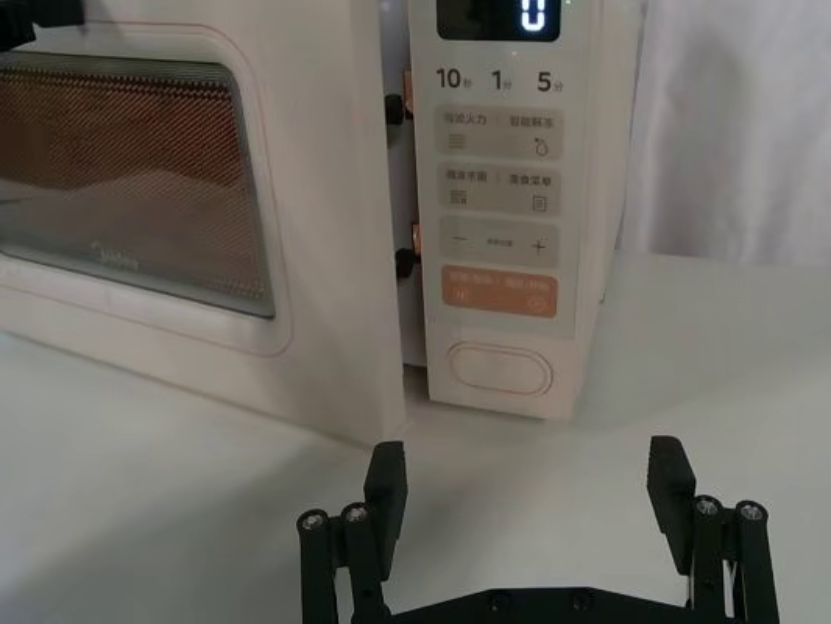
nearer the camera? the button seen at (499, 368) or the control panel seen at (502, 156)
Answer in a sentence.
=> Between the control panel seen at (502, 156) and the button seen at (499, 368), the nearer to the camera turns out to be the control panel.
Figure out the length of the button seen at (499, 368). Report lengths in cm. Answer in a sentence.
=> The span of the button seen at (499, 368) along its longest direction is 5.5 centimeters.
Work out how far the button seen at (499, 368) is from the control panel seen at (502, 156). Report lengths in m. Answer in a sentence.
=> A straight line from the button seen at (499, 368) to the control panel seen at (502, 156) would be 0.114 meters long.
